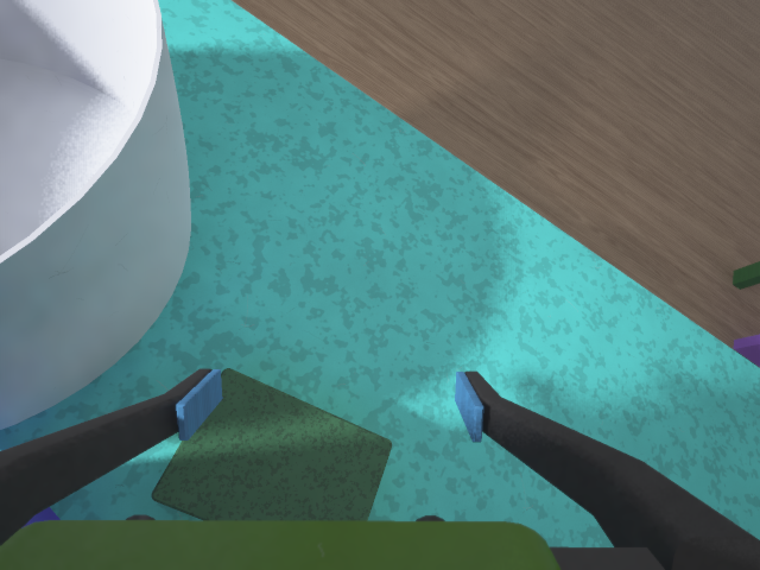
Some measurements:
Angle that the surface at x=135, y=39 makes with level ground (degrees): 87°
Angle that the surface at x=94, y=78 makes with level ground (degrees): 83°
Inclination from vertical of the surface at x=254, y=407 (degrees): 90°
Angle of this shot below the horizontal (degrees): 62°
